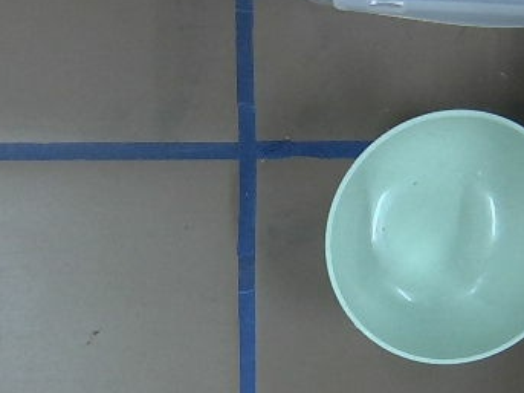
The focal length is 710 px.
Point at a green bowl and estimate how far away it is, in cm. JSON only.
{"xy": [454, 219], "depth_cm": 42.4}
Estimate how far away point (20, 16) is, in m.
0.399
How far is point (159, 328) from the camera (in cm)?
43.9
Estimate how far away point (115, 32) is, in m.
0.402
